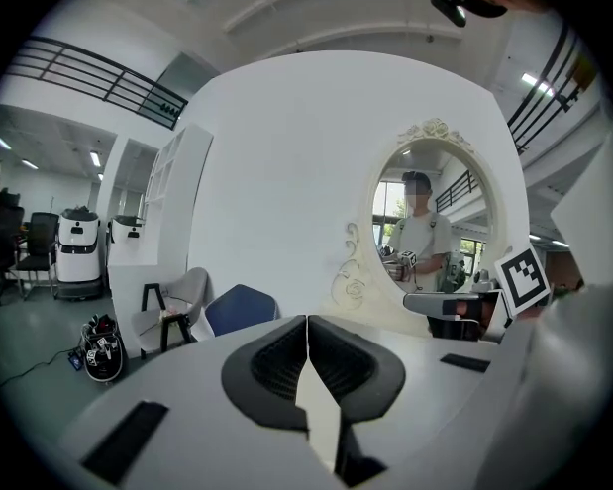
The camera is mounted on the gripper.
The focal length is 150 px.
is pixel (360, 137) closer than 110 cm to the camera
yes
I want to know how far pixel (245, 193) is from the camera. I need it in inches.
roughly 30.4 in
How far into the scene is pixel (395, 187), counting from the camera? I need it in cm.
roughly 47.7 cm
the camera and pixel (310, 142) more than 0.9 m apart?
no
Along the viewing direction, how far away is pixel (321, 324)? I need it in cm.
roughly 9.1 cm
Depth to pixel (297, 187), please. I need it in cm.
roughly 63.0 cm
